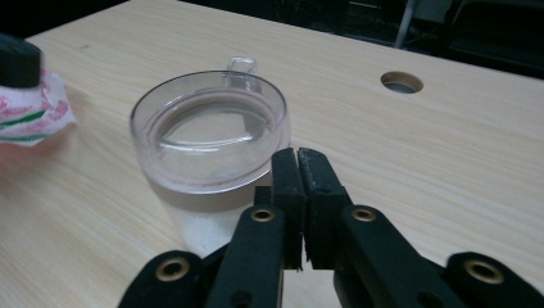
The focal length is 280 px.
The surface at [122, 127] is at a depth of 11.5 in.
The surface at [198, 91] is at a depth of 5.8 in.
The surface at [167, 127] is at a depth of 4.9 in.
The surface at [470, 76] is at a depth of 13.6 in.
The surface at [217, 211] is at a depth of 4.5 in.
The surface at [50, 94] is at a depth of 10.7 in.
